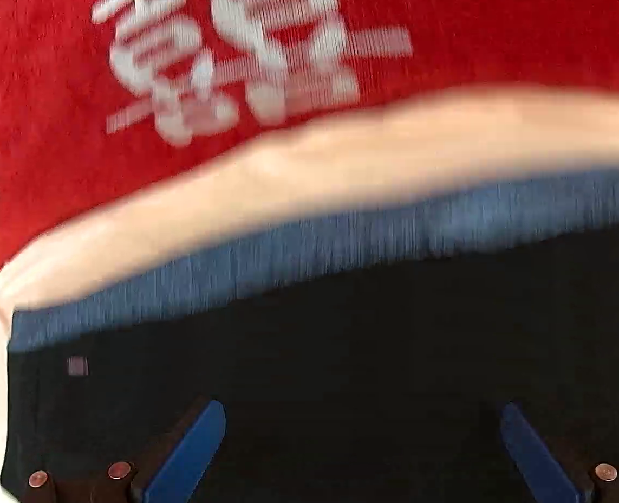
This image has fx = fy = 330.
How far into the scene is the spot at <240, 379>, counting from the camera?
6.3 inches
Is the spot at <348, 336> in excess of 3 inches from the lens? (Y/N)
Y
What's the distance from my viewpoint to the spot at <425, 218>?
6.3 inches
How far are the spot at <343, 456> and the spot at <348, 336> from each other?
2.2 inches
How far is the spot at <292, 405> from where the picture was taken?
5.8 inches
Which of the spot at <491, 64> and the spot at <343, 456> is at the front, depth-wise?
the spot at <343, 456>
